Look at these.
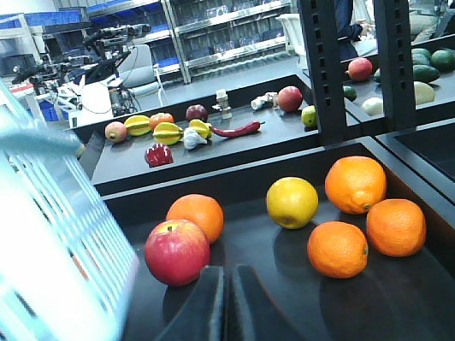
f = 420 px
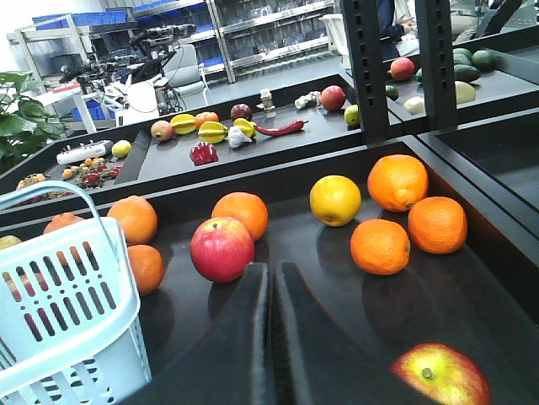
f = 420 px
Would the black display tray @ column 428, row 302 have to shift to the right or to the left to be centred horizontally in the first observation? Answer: left
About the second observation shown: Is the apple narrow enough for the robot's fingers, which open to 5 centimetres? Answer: No.
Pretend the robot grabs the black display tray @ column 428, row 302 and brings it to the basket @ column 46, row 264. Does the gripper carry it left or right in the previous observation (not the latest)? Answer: left
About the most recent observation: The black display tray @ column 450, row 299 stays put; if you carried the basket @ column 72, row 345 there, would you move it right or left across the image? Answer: right
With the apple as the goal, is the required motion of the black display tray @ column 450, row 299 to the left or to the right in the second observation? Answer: left
